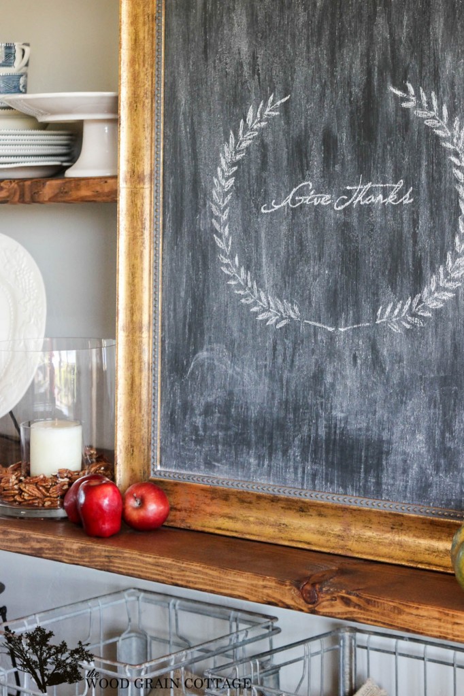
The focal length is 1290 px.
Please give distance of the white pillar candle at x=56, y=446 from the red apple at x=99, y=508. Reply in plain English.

That's roughly 0.14 meters.

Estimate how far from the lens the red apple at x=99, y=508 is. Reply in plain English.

It's about 1.77 meters away.

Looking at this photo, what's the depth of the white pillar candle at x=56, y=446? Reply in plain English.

Close to 1.86 meters.

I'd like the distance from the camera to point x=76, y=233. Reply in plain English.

Close to 2.06 meters.

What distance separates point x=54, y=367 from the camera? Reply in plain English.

The depth is 1.89 meters.

